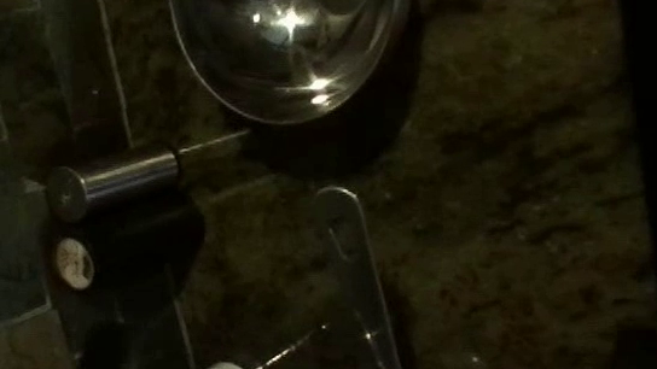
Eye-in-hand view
The spot at (413, 68) sits 44.9 centimeters from the camera.
Looking through the camera, the spot at (431, 123) is about 44.9 centimeters away.
By my estimate, the spot at (153, 157) is 52.5 centimeters from the camera.
The distance between the camera and the spot at (602, 53) comes out to 40.4 centimeters.
The spot at (437, 76) lies at roughly 44.3 centimeters from the camera.
In this image, the depth of the spot at (16, 201) is roughly 46.9 centimeters.
Relative to the camera, the spot at (138, 337) sits at a depth of 53.2 centimeters.
